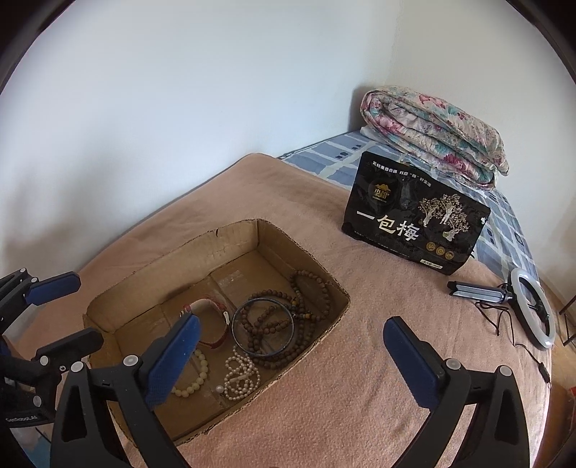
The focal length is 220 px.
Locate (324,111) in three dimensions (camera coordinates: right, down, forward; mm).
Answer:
(128, -509, 689)

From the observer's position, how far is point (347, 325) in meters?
0.263

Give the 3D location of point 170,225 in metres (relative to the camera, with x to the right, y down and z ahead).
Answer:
(-0.207, -0.042, 0.345)

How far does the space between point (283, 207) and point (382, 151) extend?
63.8 cm

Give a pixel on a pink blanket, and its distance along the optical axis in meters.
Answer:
[360,360], 0.229 meters

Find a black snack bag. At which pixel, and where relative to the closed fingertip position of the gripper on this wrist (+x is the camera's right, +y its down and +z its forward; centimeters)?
(414, 220), offset (19.9, -8.5, 18.4)

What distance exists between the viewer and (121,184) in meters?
0.287

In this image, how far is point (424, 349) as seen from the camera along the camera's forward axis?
0.240 feet

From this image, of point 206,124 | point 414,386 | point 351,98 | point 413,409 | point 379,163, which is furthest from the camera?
point 351,98

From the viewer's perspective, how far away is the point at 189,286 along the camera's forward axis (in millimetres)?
268

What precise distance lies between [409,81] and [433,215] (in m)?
1.265

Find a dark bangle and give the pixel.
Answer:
(263, 324)

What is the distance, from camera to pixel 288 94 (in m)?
0.503

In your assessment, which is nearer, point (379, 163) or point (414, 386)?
point (414, 386)

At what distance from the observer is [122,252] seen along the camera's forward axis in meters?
0.290

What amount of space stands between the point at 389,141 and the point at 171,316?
1.026 meters

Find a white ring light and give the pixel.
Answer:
(533, 310)

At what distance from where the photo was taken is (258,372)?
20.4cm

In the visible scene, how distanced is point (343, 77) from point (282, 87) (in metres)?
0.380

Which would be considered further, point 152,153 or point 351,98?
point 351,98

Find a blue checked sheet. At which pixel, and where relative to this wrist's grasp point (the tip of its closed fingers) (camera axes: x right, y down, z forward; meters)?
(342, 158), offset (0.172, -0.335, 0.538)

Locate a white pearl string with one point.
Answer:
(239, 374)

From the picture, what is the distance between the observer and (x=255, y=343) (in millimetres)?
224
